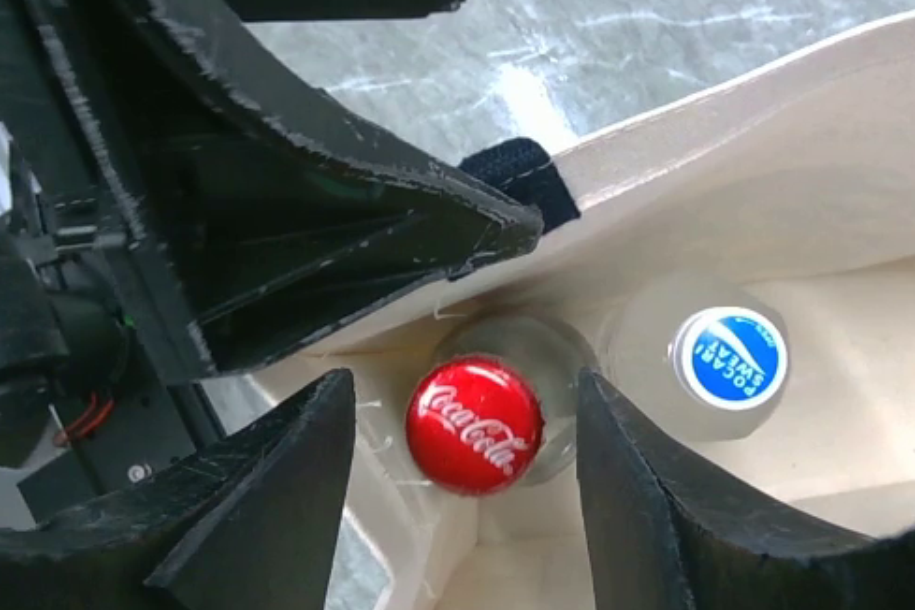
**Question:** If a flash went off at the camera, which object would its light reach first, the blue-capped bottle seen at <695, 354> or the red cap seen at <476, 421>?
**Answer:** the red cap

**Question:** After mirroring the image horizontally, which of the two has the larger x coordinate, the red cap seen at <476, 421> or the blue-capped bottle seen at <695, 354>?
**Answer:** the red cap

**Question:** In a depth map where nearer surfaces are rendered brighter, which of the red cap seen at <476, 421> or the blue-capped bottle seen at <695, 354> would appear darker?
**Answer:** the blue-capped bottle

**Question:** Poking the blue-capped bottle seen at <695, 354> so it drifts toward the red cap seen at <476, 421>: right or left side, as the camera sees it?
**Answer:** right

